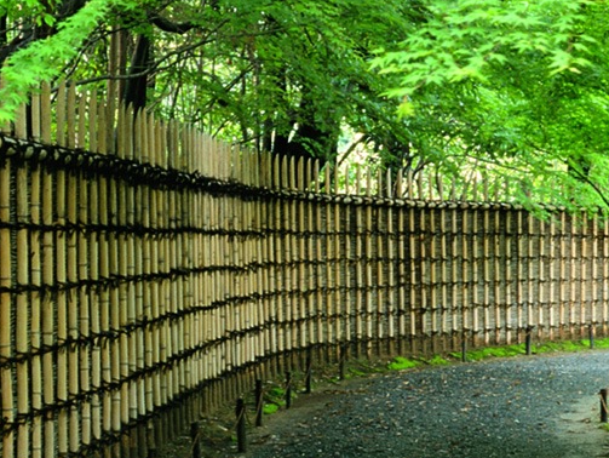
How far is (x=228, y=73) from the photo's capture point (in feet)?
76.9

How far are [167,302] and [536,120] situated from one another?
4.25 meters

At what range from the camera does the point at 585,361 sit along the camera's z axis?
71.4ft

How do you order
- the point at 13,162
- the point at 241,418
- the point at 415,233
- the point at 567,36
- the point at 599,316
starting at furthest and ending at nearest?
the point at 599,316 > the point at 415,233 > the point at 241,418 > the point at 13,162 > the point at 567,36

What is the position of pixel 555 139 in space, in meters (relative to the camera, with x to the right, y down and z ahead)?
(2.78, -0.99, 13.70)

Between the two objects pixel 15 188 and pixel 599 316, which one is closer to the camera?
pixel 15 188

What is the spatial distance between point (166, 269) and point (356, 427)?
3.19 meters

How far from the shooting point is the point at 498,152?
17189mm

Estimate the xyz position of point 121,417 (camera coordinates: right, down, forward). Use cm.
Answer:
(-162, 166, 1100)

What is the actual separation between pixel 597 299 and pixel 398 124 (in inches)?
463

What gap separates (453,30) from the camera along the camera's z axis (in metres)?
6.52

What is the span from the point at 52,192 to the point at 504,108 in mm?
8281

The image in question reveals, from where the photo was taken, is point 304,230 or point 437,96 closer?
point 437,96

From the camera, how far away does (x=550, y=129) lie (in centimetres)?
1356

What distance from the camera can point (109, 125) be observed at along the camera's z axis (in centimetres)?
1060

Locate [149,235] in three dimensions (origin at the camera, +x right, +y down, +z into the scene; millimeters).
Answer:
(-1486, 63, 11893)

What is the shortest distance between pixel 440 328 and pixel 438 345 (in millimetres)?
298

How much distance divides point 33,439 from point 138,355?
2749 millimetres

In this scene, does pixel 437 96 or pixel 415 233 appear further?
pixel 415 233

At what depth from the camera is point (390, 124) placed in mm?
14724

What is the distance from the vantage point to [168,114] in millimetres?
17574

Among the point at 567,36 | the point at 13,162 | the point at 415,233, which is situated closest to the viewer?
the point at 567,36

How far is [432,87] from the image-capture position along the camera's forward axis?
12422 mm
